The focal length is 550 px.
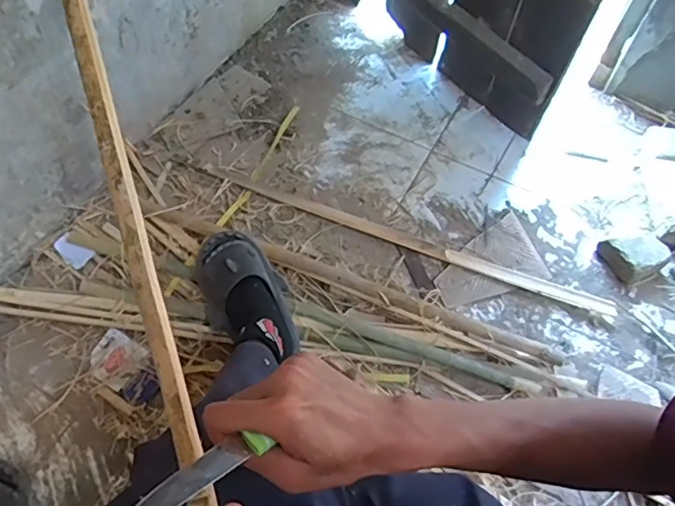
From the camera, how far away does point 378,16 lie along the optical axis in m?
1.686

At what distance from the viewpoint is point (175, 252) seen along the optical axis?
3.780ft

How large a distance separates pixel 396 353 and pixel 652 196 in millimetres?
799

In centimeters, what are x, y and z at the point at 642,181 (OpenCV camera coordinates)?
(76.2, -17.8, 137.9)

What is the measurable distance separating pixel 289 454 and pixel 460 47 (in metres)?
1.309

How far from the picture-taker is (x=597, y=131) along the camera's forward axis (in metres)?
1.527

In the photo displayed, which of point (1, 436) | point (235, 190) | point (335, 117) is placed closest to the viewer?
point (1, 436)

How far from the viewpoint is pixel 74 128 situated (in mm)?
1117

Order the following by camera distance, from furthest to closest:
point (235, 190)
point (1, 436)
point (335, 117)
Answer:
1. point (335, 117)
2. point (235, 190)
3. point (1, 436)

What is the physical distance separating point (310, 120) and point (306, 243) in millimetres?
382

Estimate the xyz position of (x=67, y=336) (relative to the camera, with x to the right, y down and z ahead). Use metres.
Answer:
(-0.507, 0.157, 1.034)

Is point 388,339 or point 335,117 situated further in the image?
point 335,117

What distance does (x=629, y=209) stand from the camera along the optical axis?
1347 mm

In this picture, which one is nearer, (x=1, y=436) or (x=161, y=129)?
(x=1, y=436)

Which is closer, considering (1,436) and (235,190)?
(1,436)

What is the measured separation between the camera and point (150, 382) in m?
1.009

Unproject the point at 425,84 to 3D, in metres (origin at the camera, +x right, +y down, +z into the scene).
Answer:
(0.247, -0.473, 1.544)

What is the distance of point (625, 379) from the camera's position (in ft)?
3.606

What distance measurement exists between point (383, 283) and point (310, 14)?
3.160ft

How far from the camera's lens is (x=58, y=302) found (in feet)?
3.437

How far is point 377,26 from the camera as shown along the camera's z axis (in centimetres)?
170.5

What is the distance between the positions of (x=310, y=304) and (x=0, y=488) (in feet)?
1.912

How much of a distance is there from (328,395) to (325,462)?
0.043m
